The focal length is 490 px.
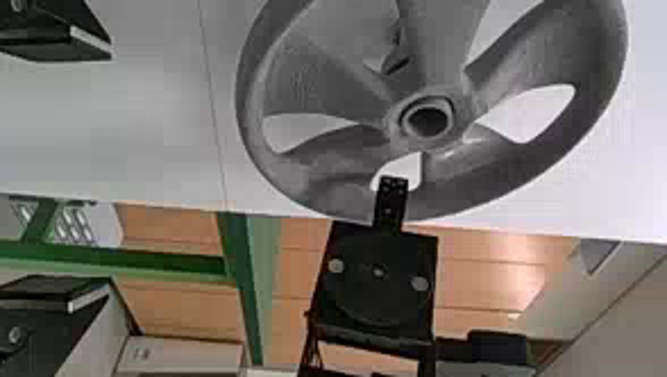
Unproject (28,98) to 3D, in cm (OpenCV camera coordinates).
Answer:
(-33.4, -9.8, 51.8)

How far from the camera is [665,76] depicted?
473 millimetres

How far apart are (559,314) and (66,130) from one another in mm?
2541

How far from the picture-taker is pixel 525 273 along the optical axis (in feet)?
5.619

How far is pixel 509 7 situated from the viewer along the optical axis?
1.384 feet

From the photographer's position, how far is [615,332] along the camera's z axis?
7.726 ft

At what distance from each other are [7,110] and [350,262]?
437 millimetres

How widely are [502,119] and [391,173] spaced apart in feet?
0.462

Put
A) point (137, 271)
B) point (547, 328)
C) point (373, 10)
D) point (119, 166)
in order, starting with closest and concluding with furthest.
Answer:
1. point (373, 10)
2. point (119, 166)
3. point (137, 271)
4. point (547, 328)

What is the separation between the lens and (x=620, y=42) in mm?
298

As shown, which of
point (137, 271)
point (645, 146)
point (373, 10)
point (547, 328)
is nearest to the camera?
point (373, 10)

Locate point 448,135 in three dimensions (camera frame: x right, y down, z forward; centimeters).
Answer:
(8.7, -4.1, 37.3)

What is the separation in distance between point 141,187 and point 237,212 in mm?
132

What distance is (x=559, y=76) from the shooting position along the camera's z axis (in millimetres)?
358

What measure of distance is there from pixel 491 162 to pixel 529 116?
0.110 meters

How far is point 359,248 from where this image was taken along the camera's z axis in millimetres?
373

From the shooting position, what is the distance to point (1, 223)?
4.059 ft

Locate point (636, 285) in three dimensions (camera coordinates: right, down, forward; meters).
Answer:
(1.378, 0.437, 2.283)

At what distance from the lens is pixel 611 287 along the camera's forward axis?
2.315 meters

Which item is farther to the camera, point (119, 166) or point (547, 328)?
point (547, 328)

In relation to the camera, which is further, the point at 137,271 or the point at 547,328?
the point at 547,328

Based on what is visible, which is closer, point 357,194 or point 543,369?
point 357,194

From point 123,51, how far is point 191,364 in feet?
6.383
